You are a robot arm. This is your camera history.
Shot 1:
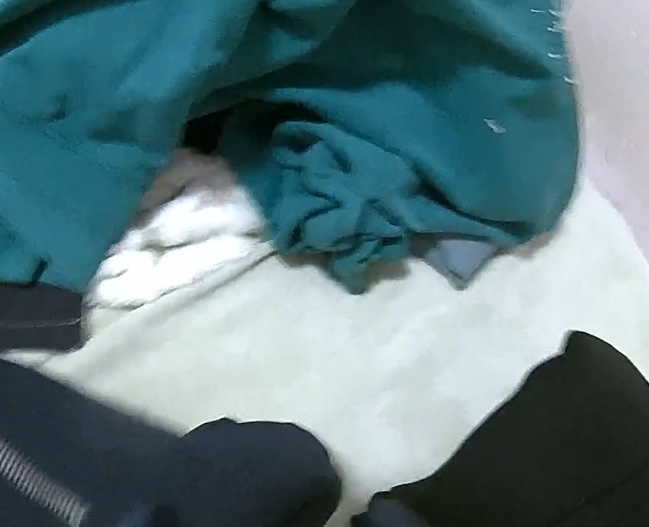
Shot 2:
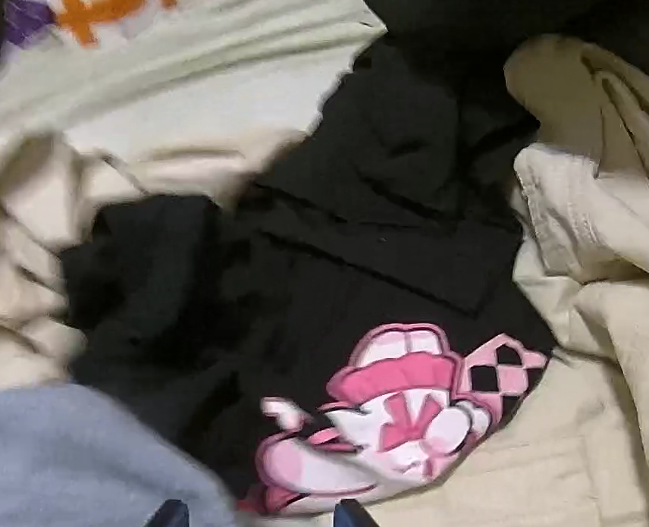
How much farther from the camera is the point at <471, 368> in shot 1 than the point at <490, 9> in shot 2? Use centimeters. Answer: 14.8
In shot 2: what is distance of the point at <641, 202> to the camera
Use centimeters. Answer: 22.1
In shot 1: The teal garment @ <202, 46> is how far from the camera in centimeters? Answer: 31.3
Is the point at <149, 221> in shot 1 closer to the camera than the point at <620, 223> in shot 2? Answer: No
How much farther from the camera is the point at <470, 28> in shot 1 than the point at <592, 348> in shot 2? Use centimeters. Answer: 11.1
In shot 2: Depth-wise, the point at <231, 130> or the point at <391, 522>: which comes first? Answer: point at <391, 522>
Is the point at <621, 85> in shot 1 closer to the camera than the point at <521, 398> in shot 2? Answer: No
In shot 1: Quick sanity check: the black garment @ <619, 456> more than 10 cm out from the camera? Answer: Yes
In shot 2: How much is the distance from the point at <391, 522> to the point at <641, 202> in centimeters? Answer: 17.2
